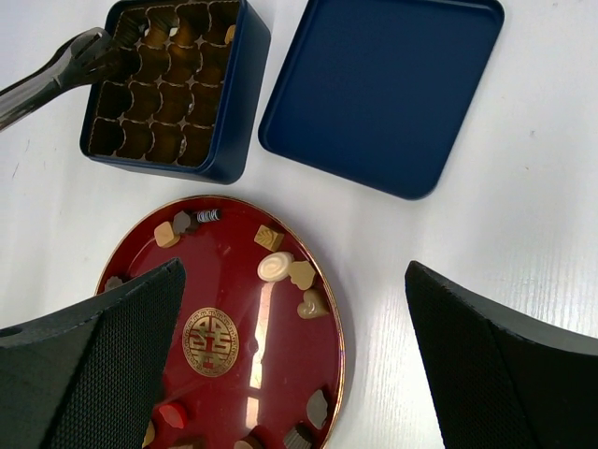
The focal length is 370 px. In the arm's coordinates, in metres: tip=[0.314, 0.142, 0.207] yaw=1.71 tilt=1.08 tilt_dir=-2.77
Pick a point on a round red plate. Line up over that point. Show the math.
Round red plate: at (273, 357)
Where the gripper would land: (381, 275)
Gap right in the image: about -0.105 m
Gap up in the image: about -0.078 m
Image right, in the arm's axes = (cos(yaw), sin(yaw)) = (cos(1.71), sin(1.71)) = (-0.139, 0.990)
Image up, in the arm's axes = (-sin(yaw), cos(yaw)) = (-0.990, -0.139)
Move = gap right * image right + gap up * image up = -0.105 * (-0.139, 0.990) + (-0.078) * (-0.990, -0.139) = (0.092, -0.093) m
Target = tip + move = (0.314, 0.142) + (0.092, -0.093) = (0.406, 0.049) m
Length of the move = sqrt(0.092^2 + (-0.093)^2) = 0.131 m
Lined up before the move (within 0.02 m)? 0.131 >= 0.02, so no
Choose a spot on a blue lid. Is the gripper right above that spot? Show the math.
Blue lid: at (378, 79)
Where the gripper would land: (381, 275)
Gap right in the image: about 0.003 m
Gap up in the image: about 0.186 m
Image right, in the arm's axes = (cos(yaw), sin(yaw)) = (cos(1.71), sin(1.71)) = (-0.139, 0.990)
Image up, in the arm's axes = (-sin(yaw), cos(yaw)) = (-0.990, -0.139)
Move = gap right * image right + gap up * image up = 0.003 * (-0.139, 0.990) + 0.186 * (-0.990, -0.139) = (-0.185, -0.023) m
Target = tip + move = (0.314, 0.142) + (-0.185, -0.023) = (0.129, 0.119) m
Length of the move = sqrt((-0.185)^2 + (-0.023)^2) = 0.186 m
Lined up (within 0.02 m)? 0.186 >= 0.02, so no
